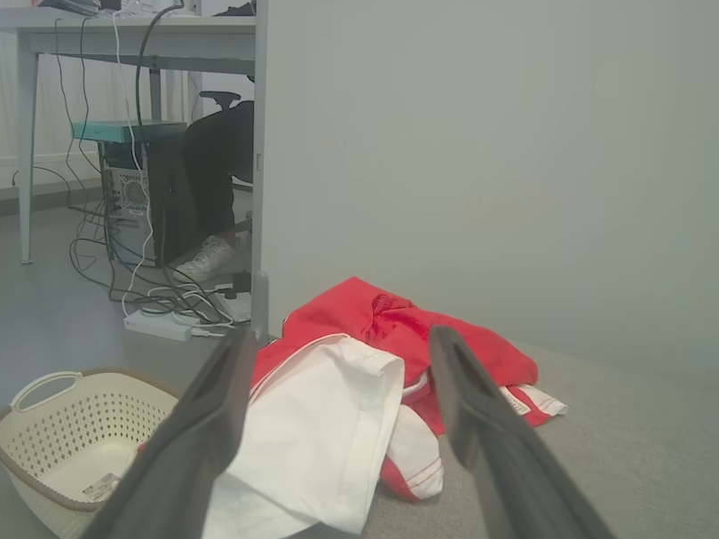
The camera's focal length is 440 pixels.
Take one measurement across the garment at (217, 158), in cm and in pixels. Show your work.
Real size ≈ 39.6 cm
Endpoints: (216, 234), (219, 112)
Size in the image = √((219 - 216)² + (234 - 112)²) = 122 px
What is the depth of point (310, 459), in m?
0.261
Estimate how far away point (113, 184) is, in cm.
137.8
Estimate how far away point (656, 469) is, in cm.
31.2
